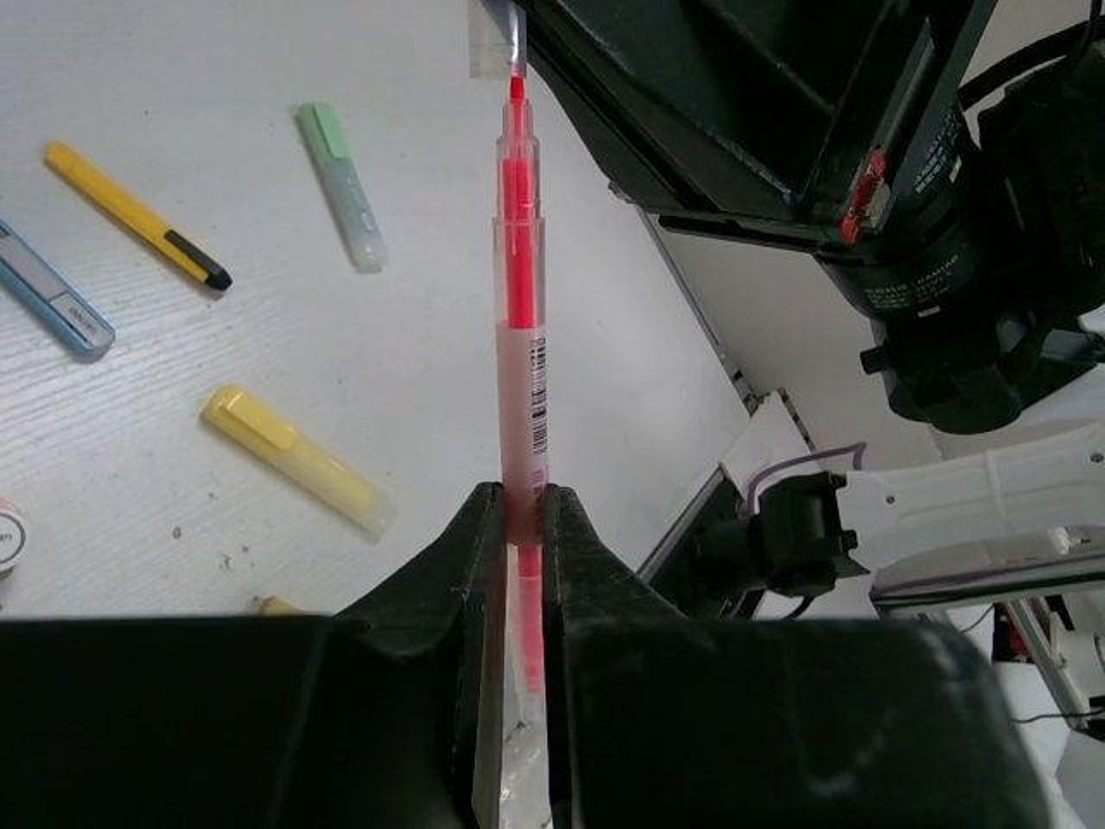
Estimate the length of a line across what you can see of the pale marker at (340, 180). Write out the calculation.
Physical size ≈ 12.2 cm
Edges: (310, 103), (376, 271)
Size in the image = √((376 − 310)² + (271 − 103)²) = 180 px
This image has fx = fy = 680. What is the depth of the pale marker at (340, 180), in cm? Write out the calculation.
Depth = focal length × physical size ÷ size in the image = 680 × 12.2 ÷ 180 = 46.1 cm
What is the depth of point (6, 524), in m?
0.26
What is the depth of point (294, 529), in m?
0.36
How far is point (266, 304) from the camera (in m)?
0.39
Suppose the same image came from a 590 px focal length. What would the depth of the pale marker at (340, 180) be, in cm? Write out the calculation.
Depth = focal length × physical size ÷ size in the image = 590 × 12.2 ÷ 180 = 40.0 cm
